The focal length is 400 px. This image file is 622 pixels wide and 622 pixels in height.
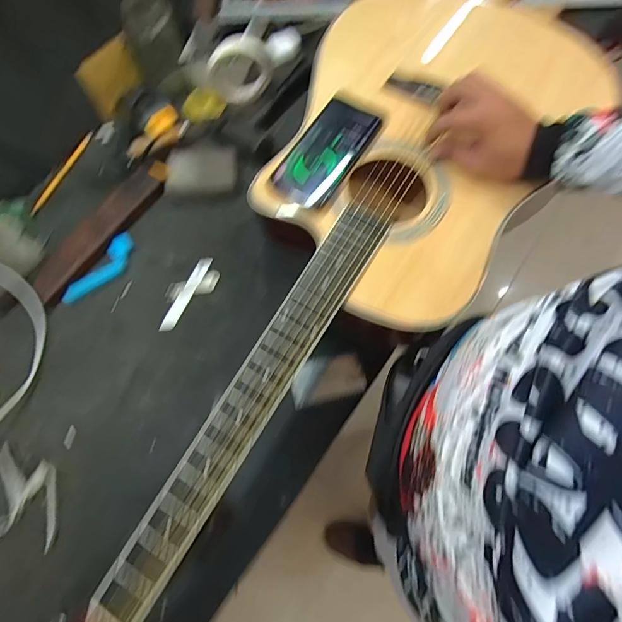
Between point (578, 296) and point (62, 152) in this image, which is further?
point (62, 152)

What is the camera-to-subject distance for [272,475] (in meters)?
0.498

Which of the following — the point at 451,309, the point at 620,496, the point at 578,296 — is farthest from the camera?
the point at 451,309

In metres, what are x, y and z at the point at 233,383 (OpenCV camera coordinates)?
(-0.079, 0.074, 0.405)

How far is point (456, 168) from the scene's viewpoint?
0.461 m

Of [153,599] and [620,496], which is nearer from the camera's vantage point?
[620,496]

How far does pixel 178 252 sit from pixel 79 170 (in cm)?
23.8

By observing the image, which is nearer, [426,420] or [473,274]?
[426,420]

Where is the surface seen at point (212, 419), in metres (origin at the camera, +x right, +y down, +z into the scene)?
(-0.097, 0.107, 0.392)

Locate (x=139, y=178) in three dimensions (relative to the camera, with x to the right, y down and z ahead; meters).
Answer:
(-0.266, -0.205, 0.617)

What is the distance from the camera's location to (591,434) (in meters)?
0.179

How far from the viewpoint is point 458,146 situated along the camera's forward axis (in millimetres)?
443

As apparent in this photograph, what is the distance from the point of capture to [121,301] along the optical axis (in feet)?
1.795

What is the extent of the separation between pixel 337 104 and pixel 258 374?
0.353 metres

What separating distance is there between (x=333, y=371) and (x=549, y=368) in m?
0.319

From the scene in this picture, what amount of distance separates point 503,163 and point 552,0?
0.538 metres

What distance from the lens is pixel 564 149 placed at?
0.394m

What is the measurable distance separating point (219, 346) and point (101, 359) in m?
0.151

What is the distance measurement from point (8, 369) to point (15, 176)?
0.270 meters

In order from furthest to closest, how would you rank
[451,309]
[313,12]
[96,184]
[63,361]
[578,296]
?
[313,12]
[96,184]
[63,361]
[451,309]
[578,296]

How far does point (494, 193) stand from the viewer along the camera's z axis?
0.464 metres

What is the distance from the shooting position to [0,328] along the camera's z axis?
0.538m

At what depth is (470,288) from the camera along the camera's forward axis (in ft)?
1.420
